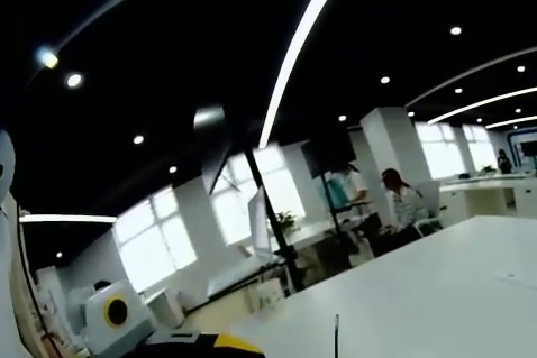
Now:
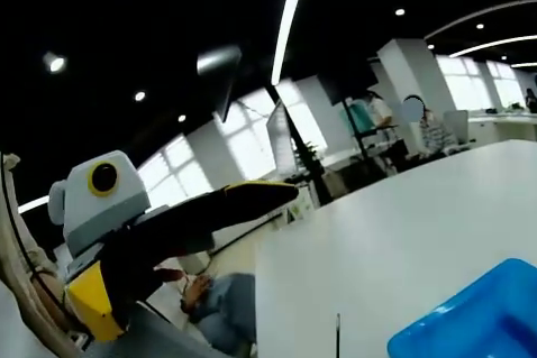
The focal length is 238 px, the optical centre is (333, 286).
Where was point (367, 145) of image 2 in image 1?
[342, 220]
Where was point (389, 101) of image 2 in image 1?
[366, 171]
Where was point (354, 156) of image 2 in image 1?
[328, 230]
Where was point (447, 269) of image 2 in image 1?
out of view
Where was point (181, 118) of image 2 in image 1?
[172, 169]
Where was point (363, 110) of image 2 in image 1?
[340, 185]
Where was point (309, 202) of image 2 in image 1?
[280, 293]
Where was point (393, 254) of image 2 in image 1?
[345, 357]
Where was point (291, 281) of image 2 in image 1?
out of view
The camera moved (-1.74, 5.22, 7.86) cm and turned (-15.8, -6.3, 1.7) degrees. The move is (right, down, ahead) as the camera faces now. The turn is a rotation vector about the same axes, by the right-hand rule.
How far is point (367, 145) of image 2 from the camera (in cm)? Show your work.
Match in image 1: (342, 220)
Lens distortion: too large to triangulate
Depth: about 191.1 cm
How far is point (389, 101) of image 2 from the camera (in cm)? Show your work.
Match in image 1: (366, 171)
Lens distortion: too large to triangulate
Depth: about 322.6 cm
